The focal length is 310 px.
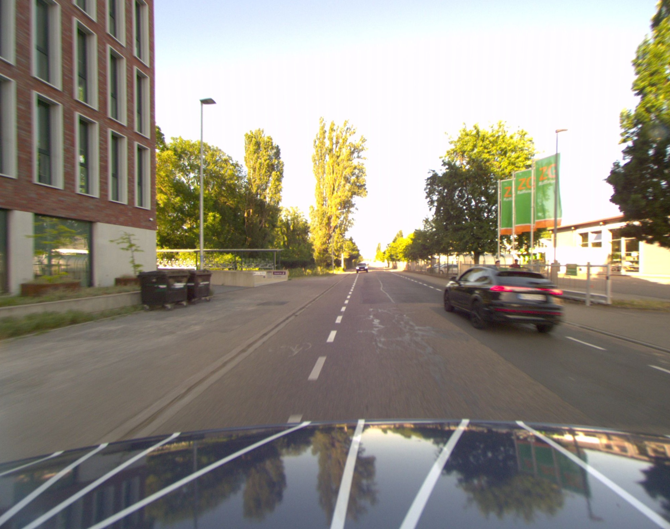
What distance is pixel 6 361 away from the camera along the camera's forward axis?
589 cm

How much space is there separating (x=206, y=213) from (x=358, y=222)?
1023 inches

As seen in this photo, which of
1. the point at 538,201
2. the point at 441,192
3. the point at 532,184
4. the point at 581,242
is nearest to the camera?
the point at 538,201

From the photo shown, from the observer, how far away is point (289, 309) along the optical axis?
11.4 m

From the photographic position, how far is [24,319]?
766 centimetres

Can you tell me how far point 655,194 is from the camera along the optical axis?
9.89 metres

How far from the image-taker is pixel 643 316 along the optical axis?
8507 mm

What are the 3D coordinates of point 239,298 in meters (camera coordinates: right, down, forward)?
(-4.55, 1.66, 15.54)

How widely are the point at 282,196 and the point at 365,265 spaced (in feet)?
73.4

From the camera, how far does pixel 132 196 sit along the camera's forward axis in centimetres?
1459

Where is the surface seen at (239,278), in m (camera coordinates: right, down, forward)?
(-6.48, 0.96, 22.00)

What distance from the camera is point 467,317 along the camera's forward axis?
781 cm

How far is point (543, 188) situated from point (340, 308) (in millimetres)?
12084

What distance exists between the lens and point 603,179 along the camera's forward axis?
1217cm

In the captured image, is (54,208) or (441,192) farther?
(441,192)

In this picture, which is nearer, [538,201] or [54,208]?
[54,208]

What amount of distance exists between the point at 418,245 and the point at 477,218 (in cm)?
1626

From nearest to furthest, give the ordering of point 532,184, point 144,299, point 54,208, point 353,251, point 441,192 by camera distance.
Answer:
point 144,299 → point 54,208 → point 532,184 → point 441,192 → point 353,251

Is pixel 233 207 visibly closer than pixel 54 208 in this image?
No

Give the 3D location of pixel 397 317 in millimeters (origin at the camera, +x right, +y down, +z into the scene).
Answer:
(1861, 1562, 8825)

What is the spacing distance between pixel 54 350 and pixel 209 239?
40917 mm

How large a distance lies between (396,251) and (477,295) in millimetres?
60750

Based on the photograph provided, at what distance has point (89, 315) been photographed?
362 inches
